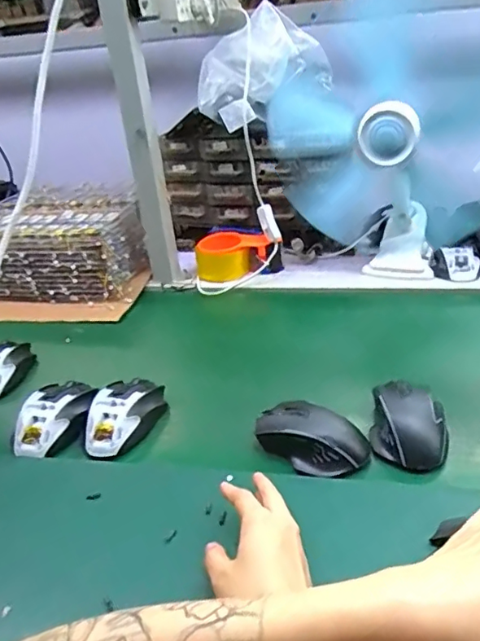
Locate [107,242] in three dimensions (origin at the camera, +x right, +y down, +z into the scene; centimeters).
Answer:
(-21.0, -12.5, 87.7)

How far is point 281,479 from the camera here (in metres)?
0.520

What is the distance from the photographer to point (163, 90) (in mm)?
1006

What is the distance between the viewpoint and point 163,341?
0.791 metres

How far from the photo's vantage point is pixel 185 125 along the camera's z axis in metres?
0.907

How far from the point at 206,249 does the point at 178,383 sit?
11.81 inches

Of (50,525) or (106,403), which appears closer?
(50,525)

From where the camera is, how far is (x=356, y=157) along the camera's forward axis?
0.821 m

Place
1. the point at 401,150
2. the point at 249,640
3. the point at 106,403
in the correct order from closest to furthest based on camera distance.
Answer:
the point at 249,640 → the point at 106,403 → the point at 401,150

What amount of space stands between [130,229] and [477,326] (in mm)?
558

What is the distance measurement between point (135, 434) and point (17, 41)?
86.4 cm

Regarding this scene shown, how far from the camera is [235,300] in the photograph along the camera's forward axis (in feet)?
2.852

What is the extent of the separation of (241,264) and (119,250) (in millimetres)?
201

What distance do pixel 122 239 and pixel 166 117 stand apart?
29.4 cm

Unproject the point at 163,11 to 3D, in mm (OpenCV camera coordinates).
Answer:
(-106, -431, 760)

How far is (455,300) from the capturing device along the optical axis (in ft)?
2.579

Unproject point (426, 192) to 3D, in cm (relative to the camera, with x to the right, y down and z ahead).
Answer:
(33.5, -22.9, 96.2)

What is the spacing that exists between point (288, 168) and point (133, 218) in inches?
10.64

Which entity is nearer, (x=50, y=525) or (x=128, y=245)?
(x=50, y=525)

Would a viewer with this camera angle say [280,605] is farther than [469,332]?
No

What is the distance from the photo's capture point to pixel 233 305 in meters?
0.859

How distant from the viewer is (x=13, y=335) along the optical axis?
88.3 cm

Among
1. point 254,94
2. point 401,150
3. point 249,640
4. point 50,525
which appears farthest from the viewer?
point 254,94
